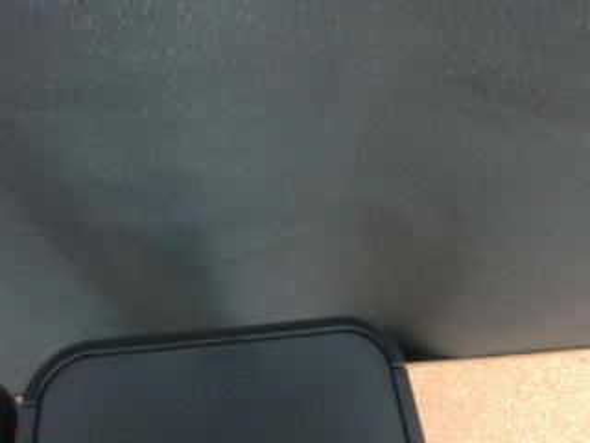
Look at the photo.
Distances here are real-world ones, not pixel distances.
> How far do you reckon the spot at pixel (133, 163) is from the spot at pixel (266, 309)? Roughly is fine. Spell it out.
Eight inches.
> How far do you reckon the spot at pixel (299, 183) is from the spot at pixel (10, 351)? Roughly is fine. Spell it out.
Eleven inches.
> How far do you reckon the spot at pixel (190, 296) is from the spot at pixel (336, 255)? Roughly is fine. Spell it out.
Four inches.
> Is the spot at pixel (299, 183) located more distant from the camera compared to the spot at pixel (336, 255)? Reply YES or NO.
NO.
> does the spot at pixel (133, 163) sit closer to the lens than the spot at pixel (190, 296) does
Reply YES or NO.
YES.
